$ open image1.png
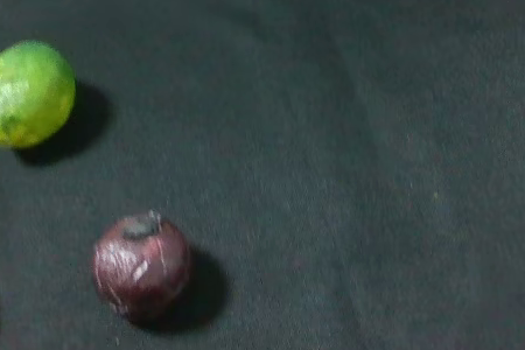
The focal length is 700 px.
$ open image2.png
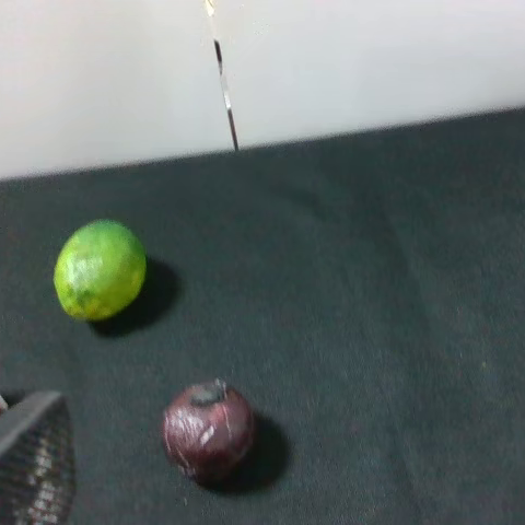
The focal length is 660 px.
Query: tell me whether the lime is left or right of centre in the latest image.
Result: left
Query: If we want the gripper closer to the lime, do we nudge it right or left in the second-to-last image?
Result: left
